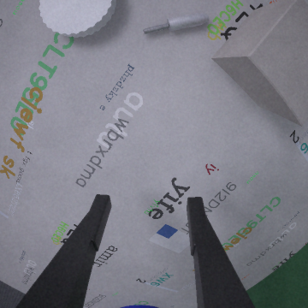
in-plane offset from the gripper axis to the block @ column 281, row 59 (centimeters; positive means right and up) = 7, 8
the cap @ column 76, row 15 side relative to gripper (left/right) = left
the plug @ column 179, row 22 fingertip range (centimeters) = 12
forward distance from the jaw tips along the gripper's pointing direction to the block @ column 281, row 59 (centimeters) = 1
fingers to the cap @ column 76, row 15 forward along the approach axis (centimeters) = 4
